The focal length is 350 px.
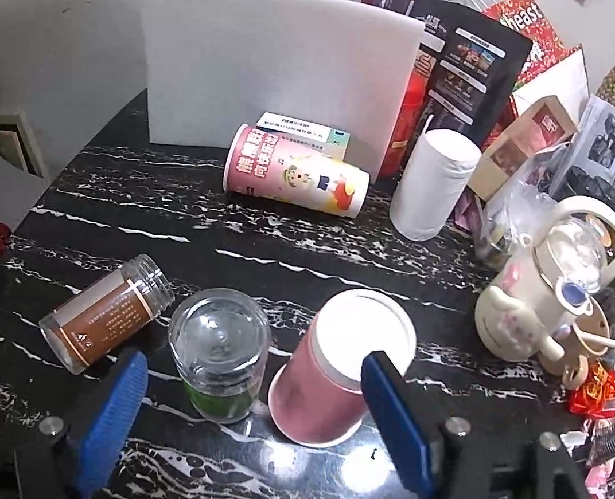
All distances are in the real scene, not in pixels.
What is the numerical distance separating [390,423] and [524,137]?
1.408ft

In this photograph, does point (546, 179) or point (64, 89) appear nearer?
point (546, 179)

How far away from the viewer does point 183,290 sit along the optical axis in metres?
0.342

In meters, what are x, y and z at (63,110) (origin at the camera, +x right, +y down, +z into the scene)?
(-0.608, -0.368, 0.692)

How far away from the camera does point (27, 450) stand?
5.1 cm

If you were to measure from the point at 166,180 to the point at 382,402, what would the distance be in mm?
428

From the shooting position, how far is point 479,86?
0.378 m

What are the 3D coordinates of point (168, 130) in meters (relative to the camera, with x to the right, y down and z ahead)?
(-0.204, -0.182, 0.479)

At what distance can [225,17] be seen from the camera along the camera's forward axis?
0.348 meters

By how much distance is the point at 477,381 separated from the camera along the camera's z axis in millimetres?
329

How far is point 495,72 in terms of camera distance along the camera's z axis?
0.353 metres

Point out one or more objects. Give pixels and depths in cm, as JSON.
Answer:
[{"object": "printed pink canister", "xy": [295, 175], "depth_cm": 39.3}, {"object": "pink cup", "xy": [338, 366], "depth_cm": 17.6}, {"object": "white board", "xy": [272, 63], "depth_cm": 39.3}, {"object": "counter", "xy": [312, 492], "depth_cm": 24.0}, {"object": "brown-labelled jar", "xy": [109, 312], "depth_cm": 25.2}, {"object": "green label", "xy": [216, 404], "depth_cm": 20.9}]

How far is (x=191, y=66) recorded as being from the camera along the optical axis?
1.333 feet

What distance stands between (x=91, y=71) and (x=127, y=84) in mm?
101

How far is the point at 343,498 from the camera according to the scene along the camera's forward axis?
24.0 cm

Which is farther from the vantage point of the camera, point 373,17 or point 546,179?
point 546,179

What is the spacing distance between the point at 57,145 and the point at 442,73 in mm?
959

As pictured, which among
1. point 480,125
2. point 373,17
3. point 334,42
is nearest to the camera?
point 373,17
